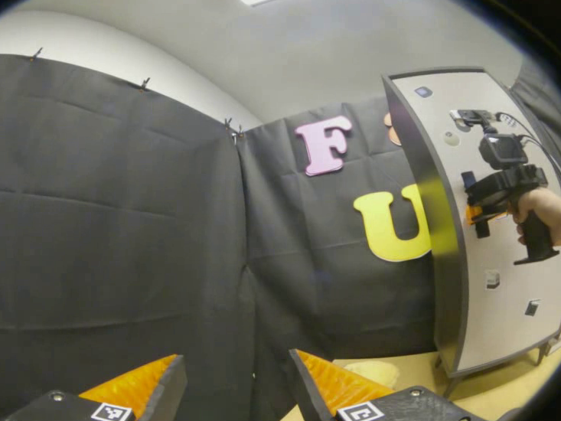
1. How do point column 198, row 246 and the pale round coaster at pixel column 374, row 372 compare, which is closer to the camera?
The pale round coaster at pixel column 374, row 372 is closest.
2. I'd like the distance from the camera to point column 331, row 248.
Close to 956 millimetres.
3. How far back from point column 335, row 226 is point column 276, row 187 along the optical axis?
My estimate is 177 millimetres.
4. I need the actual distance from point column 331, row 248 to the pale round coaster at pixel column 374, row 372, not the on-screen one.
Roughly 562 millimetres.
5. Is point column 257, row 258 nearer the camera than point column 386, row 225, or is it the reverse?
Point column 386, row 225 is closest.
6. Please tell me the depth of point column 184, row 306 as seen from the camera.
Looks like 745 millimetres.
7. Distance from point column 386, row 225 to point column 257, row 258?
I get 567 millimetres.
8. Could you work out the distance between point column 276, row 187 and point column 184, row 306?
That's roughly 722 millimetres.
